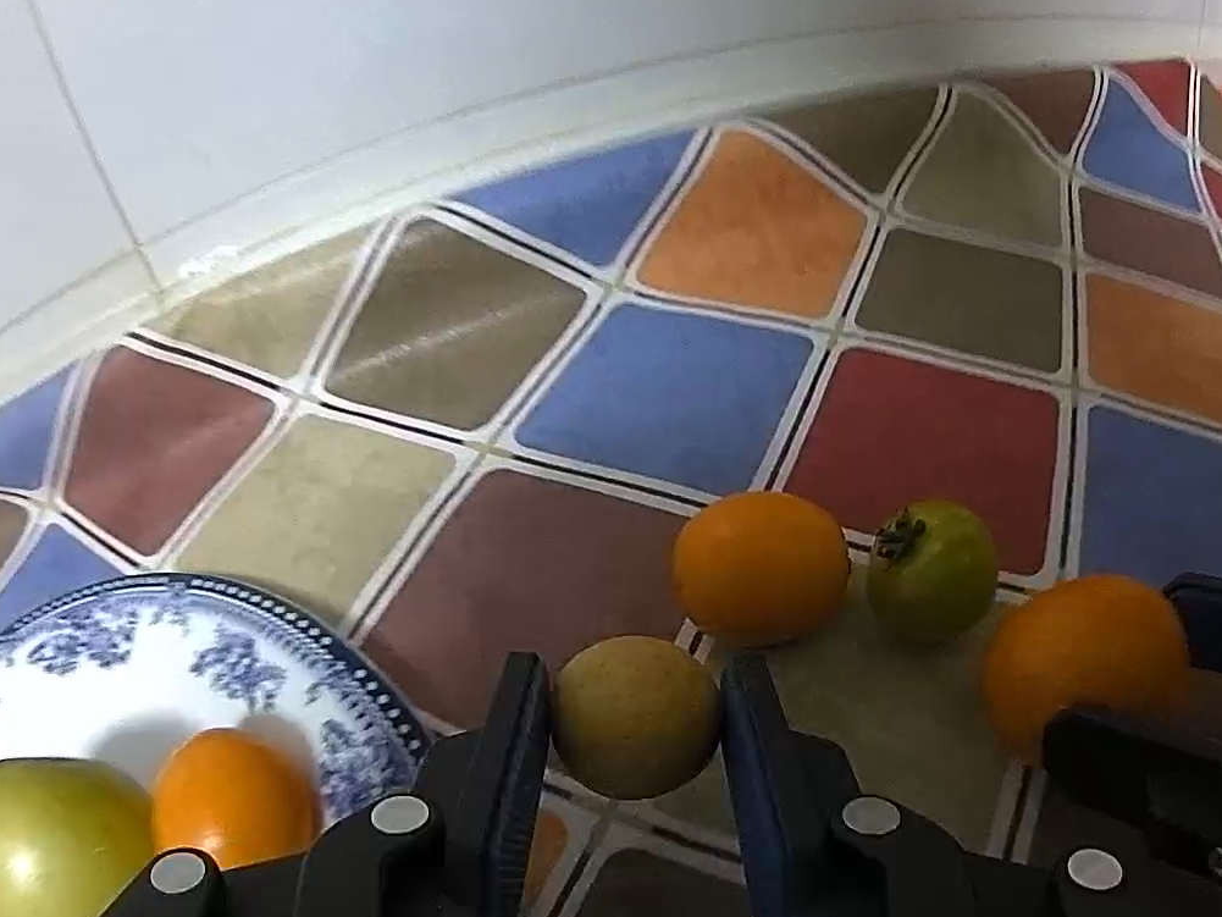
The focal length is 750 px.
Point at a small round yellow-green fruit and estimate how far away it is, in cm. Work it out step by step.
Location: (637, 716)
Edges: (629, 634), (644, 798)
Size in the image = √((644 - 629)² + (798 - 634)²) = 165 px
True size ≈ 2.7 cm
Distance from the camera = focal length × true size / size in the image = 750 × 2.7 / 165 = 12.3 cm
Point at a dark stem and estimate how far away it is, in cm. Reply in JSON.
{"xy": [899, 535], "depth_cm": 14.3}
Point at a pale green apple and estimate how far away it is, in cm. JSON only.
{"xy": [54, 835], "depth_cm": 9.6}
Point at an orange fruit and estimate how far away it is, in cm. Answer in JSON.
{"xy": [237, 799], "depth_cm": 11.7}
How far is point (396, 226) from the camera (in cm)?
21.8
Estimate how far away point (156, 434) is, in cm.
21.6
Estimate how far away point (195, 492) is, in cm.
21.2
